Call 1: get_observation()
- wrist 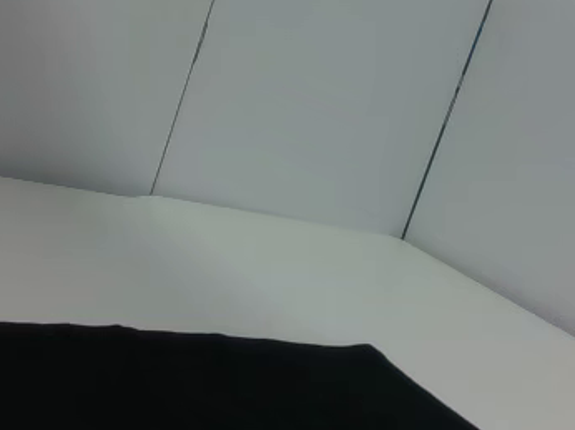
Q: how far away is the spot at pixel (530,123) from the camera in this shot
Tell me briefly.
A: Somewhere near 122.3 centimetres.
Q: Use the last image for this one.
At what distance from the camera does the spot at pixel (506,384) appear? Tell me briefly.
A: Close to 88.0 centimetres.
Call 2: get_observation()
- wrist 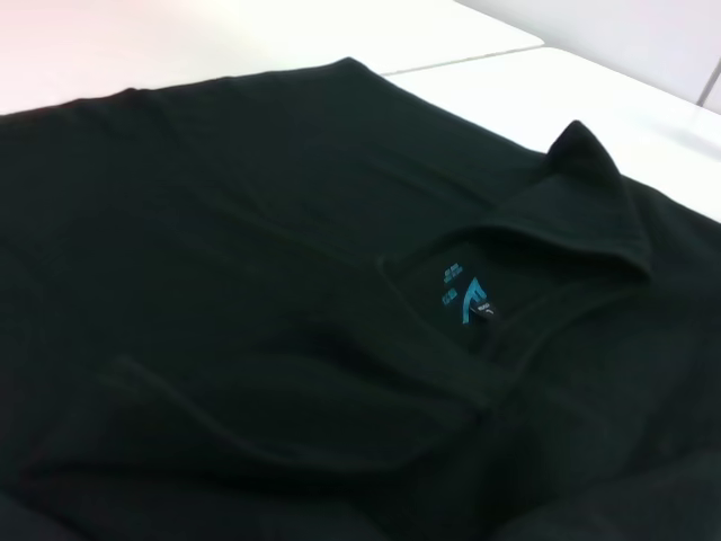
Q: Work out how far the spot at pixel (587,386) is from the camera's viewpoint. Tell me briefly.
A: Estimated at 31.7 centimetres.
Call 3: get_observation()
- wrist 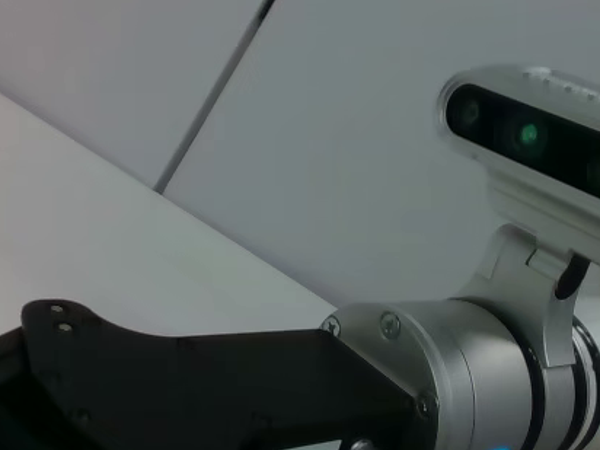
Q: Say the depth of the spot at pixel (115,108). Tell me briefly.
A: Maybe 69.4 centimetres.
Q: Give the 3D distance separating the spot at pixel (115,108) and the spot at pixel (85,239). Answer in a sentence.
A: I'd say 17.6 centimetres.
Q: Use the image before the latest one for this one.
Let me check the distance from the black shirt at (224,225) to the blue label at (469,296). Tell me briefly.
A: Estimated: 13.4 centimetres.
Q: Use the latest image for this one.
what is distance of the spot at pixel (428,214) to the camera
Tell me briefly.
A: Somewhere near 67.5 centimetres.
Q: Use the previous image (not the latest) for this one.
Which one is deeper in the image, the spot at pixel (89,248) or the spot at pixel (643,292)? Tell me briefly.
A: Looks like the spot at pixel (643,292).
